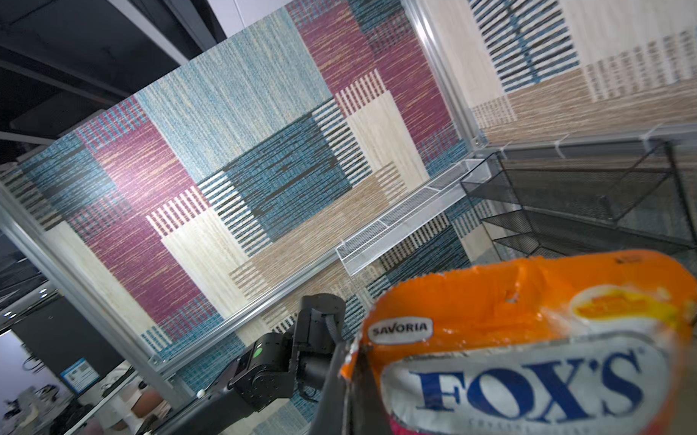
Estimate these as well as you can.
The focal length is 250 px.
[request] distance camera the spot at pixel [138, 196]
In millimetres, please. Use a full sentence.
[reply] From the lens, the spot at pixel [138, 196] is about 601mm away.
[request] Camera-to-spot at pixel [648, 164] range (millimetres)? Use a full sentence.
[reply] The spot at pixel [648, 164] has a depth from the camera of 381mm.
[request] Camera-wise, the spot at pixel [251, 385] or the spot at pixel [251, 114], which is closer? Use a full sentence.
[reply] The nearer to the camera, of the spot at pixel [251, 385] and the spot at pixel [251, 114], is the spot at pixel [251, 385].
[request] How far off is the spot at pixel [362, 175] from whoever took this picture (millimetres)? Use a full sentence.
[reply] The spot at pixel [362, 175] has a depth from the camera of 706mm.
